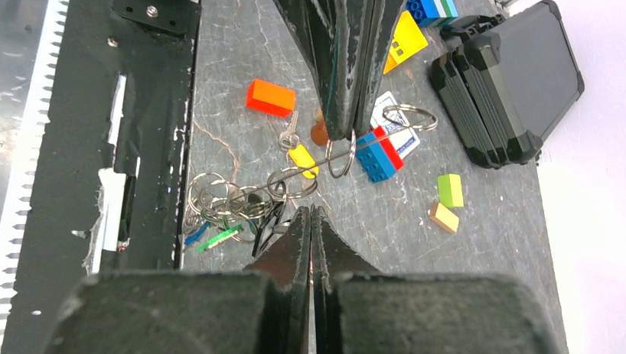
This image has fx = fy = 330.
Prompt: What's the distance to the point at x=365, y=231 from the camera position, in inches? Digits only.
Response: 16.9

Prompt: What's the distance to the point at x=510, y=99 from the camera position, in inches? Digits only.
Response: 19.3

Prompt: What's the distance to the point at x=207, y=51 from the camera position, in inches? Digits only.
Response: 14.6

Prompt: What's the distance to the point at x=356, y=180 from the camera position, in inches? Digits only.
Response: 17.3

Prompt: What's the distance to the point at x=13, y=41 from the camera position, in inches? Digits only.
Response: 11.1

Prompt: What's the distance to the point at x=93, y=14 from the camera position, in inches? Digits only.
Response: 12.5

